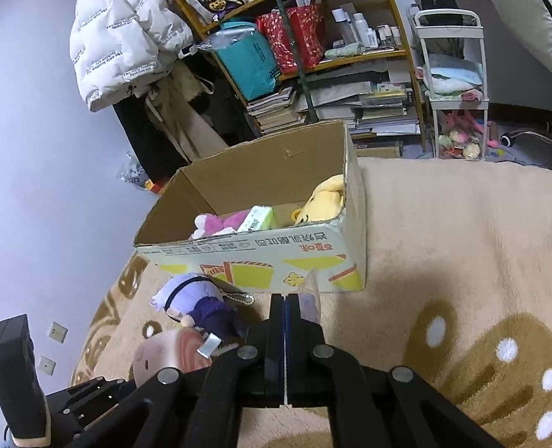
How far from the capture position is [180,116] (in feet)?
3.187

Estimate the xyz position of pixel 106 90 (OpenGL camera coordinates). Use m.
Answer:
(-0.520, 0.416, -0.576)

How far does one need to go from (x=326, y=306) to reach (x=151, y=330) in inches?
10.29

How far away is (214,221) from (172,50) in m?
0.803

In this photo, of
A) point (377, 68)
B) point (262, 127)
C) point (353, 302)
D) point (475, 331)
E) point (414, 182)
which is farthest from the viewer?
point (262, 127)

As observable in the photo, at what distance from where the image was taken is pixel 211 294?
241 mm

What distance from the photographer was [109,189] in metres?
1.051

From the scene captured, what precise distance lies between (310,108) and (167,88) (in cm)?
59.4

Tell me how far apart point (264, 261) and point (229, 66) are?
85.6cm

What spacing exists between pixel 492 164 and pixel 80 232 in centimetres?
141.5

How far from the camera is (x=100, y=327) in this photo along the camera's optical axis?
41.5cm

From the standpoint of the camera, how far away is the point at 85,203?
37.76 inches

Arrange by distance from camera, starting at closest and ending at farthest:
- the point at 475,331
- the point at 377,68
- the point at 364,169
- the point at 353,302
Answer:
the point at 475,331 → the point at 353,302 → the point at 364,169 → the point at 377,68

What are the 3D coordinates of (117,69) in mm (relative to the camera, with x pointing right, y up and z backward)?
(-491, 483, -566)

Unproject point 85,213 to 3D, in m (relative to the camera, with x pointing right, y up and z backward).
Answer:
(-0.905, 0.064, -0.960)

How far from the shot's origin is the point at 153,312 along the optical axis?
34.6cm

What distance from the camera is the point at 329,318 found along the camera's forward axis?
237mm

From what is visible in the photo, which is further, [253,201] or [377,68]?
[377,68]

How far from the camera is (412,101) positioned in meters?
0.766

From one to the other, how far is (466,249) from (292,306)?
0.215 m

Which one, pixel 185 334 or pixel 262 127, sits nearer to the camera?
pixel 185 334

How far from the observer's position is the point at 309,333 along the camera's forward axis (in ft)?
0.299
